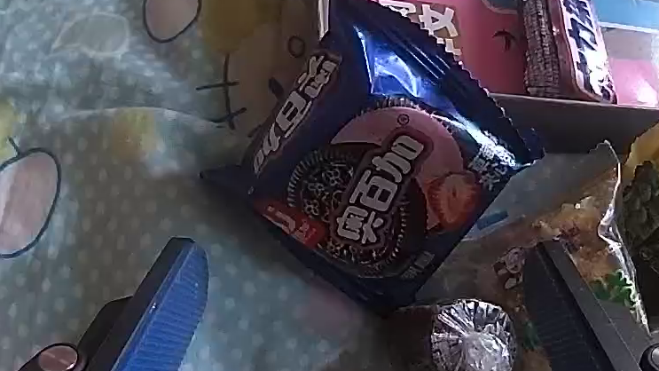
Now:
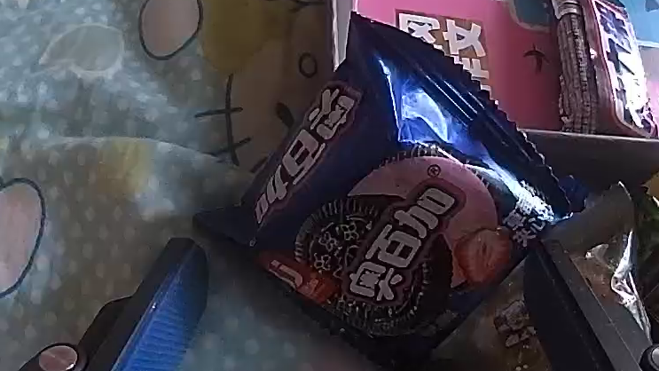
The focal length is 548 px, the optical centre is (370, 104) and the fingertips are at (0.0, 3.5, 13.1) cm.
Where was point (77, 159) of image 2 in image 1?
[90, 128]
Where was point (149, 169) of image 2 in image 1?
[157, 134]
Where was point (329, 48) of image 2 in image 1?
[315, 29]
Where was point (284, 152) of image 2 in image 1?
[276, 114]
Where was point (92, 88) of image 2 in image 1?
[103, 66]
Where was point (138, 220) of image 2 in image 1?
[147, 178]
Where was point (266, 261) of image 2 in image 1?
[263, 207]
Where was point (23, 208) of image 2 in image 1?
[40, 174]
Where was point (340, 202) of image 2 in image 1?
[324, 150]
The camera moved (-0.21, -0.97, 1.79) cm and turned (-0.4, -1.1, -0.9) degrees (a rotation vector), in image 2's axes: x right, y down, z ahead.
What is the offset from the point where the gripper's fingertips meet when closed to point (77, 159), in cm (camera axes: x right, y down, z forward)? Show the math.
Match in image 1: (90, 128)
Lens distortion: too large to triangulate
Estimated depth: about 12.7 cm
Right of the camera: about -7.6 cm
Down from the camera: about 1.4 cm
From the fingertips = (right, down, depth) - fingertips = (-7.6, 1.4, 12.7) - (0.0, 3.5, 13.1) = (-7.6, -2.1, -0.4) cm
Between the fingers? no
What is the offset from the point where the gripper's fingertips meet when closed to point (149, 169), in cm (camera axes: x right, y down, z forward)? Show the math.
Match in image 1: (157, 134)
Lens distortion: too large to triangulate
Estimated depth: about 12.6 cm
Right of the camera: about -5.4 cm
Down from the camera: about 1.6 cm
From the fingertips = (right, down, depth) - fingertips = (-5.4, 1.6, 12.6) - (0.0, 3.5, 13.1) = (-5.4, -1.9, -0.5) cm
Between the fingers? no
